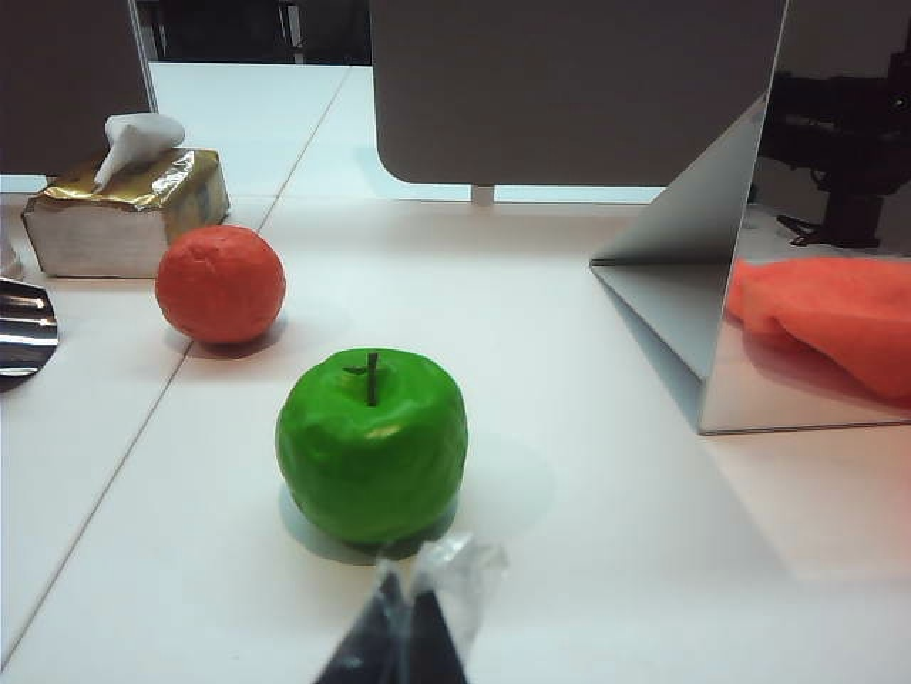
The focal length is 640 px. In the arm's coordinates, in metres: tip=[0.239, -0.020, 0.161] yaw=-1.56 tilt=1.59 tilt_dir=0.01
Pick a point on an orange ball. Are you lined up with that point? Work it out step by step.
Orange ball: pixel (219, 284)
Going straight down, the gripper lands: below the image
Offset right in the image ≈ -0.133 m
Offset up in the image ≈ 0.275 m
Image right, in the arm's axes = (cos(yaw), sin(yaw)) = (cos(-1.56), sin(-1.56)) = (0.011, -1.000)
Image up, in the arm's axes = (-sin(yaw), cos(yaw)) = (1.000, 0.011)
Move = offset right · image right + offset up · image up = -0.133 · (0.011, -1.000) + 0.275 · (1.000, 0.011) = (0.274, 0.136) m
Target = tip + move = (0.239, -0.020) + (0.274, 0.136) = (0.513, 0.116) m
Distance to move = √(0.274² + 0.136²) = 0.306 m
Lined up (within 0.02 m)? 0.306 ≥ 0.02, so no
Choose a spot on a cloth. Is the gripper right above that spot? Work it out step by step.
Cloth: pixel (846, 307)
Going straight down, the gripper lands: below the image
Offset right in the image ≈ 0.192 m
Offset up in the image ≈ 0.223 m
Image right, in the arm's axes = (cos(yaw), sin(yaw)) = (cos(-1.56), sin(-1.56)) = (0.011, -1.000)
Image up, in the arm's axes = (-sin(yaw), cos(yaw)) = (1.000, 0.011)
Move = offset right · image right + offset up · image up = 0.192 · (0.011, -1.000) + 0.223 · (1.000, 0.011) = (0.225, -0.190) m
Target = tip + move = (0.239, -0.020) + (0.225, -0.190) = (0.464, -0.210) m
Distance to move = √(0.225² + (-0.190)²) = 0.294 m
Lined up (within 0.02 m)? 0.294 ≥ 0.02, so no
